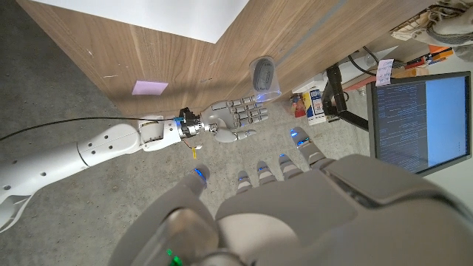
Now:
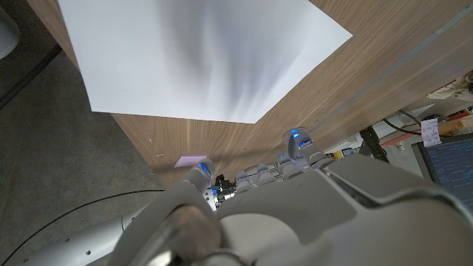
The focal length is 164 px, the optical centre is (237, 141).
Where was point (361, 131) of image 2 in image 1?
[328, 69]
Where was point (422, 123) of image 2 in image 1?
[380, 62]
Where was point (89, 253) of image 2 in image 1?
[44, 174]
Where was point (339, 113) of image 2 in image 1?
[306, 42]
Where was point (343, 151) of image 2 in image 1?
[311, 92]
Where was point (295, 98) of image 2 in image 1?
[258, 12]
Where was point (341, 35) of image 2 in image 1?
out of view
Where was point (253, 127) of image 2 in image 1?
[214, 48]
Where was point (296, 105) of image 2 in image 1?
[260, 23]
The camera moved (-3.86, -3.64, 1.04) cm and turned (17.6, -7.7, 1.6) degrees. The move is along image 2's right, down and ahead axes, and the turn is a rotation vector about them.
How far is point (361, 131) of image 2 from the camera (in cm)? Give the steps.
Same point in image 1: (328, 69)
Lens distortion: small, but non-square pixels can throw off triangulation
Estimated depth ≈ 63.5 cm
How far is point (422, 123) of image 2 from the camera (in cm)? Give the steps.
Same point in image 1: (380, 62)
Lens distortion: small, but non-square pixels can throw off triangulation
Estimated depth ≈ 51.4 cm
